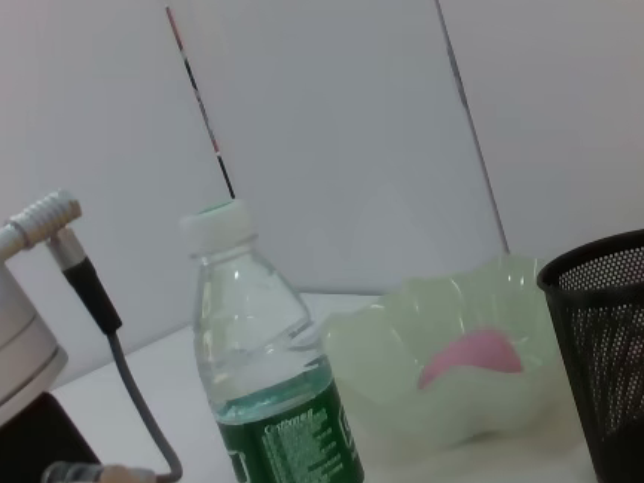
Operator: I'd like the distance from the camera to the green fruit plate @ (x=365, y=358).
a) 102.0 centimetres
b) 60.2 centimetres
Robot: b) 60.2 centimetres
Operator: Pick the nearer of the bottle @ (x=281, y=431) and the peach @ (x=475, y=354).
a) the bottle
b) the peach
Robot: a) the bottle
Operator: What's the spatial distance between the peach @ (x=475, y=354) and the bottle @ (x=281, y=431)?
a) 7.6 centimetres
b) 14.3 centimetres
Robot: b) 14.3 centimetres
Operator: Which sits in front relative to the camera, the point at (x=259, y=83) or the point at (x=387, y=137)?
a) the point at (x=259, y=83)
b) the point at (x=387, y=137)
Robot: b) the point at (x=387, y=137)
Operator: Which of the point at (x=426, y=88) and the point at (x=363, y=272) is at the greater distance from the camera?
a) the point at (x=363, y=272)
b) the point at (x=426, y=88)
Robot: a) the point at (x=363, y=272)
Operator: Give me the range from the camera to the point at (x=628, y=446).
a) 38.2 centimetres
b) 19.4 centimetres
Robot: a) 38.2 centimetres
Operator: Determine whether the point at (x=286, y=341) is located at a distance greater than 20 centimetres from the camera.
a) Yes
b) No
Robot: a) Yes
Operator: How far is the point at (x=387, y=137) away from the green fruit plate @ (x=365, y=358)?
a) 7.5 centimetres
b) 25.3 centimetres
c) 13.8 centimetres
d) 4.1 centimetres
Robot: b) 25.3 centimetres
